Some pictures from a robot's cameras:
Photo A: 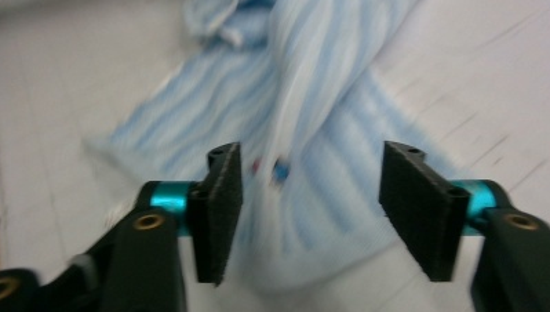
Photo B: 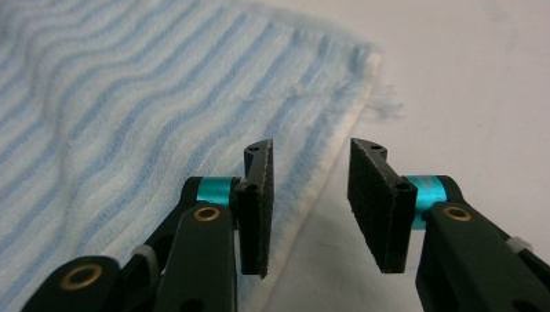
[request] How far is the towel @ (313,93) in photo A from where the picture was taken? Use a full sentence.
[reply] The towel @ (313,93) in photo A lies at roughly 0.164 m from the camera.
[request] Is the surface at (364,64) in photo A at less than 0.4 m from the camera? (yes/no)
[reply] Yes.
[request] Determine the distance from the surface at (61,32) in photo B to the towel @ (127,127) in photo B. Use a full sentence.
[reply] The surface at (61,32) in photo B and the towel @ (127,127) in photo B are 0.097 m apart.
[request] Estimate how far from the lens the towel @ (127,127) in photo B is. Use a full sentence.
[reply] Along the camera's viewing axis, the towel @ (127,127) in photo B is 0.146 m out.
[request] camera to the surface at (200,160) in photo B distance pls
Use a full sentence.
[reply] In camera coordinates, the surface at (200,160) in photo B has a depth of 0.134 m.
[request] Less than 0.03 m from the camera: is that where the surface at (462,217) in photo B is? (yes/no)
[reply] No.
